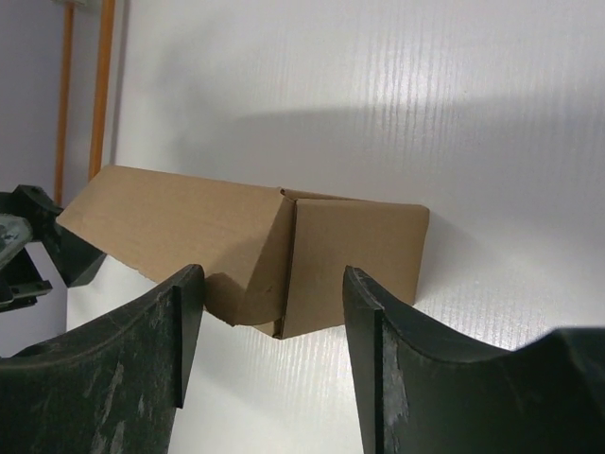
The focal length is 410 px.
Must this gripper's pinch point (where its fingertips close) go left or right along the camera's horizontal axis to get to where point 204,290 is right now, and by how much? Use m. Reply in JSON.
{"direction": "left", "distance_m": 0.025}

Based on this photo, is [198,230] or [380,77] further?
[380,77]

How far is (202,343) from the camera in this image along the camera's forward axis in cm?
35.6

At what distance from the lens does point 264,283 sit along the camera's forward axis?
14.4cm

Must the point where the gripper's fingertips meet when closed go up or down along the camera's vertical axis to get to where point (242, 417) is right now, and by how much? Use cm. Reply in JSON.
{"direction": "down", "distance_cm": 12.9}

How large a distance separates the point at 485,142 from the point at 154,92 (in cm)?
34.9

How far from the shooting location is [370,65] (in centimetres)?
22.9

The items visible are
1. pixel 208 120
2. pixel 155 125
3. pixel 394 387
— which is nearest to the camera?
pixel 394 387

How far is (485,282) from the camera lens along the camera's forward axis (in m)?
0.18

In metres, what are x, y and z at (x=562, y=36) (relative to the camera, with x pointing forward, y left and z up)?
(0.164, -0.103, 0.075)

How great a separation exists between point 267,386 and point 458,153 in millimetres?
205

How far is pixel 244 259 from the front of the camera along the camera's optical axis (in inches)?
5.71

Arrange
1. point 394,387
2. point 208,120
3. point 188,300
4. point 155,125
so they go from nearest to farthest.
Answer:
point 394,387 → point 188,300 → point 208,120 → point 155,125

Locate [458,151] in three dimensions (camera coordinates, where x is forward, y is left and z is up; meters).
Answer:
(0.193, -0.073, 0.035)

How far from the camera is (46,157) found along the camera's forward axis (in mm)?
623

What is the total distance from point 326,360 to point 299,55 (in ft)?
0.64

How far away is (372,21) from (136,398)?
0.723 feet

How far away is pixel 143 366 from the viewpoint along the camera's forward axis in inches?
3.39

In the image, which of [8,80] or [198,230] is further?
[8,80]

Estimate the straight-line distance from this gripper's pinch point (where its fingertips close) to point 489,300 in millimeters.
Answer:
101

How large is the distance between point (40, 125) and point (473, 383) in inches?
28.28

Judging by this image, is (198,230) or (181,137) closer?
(198,230)

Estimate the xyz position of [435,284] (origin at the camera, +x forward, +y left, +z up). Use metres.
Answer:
(0.203, -0.065, -0.028)

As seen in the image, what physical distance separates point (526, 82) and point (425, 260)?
3.54 inches

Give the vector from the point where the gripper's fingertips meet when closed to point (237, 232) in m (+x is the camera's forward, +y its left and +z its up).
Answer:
(0.004, 0.014, 0.016)

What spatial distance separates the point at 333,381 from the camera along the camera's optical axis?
25.0 centimetres

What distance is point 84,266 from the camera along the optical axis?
0.31m
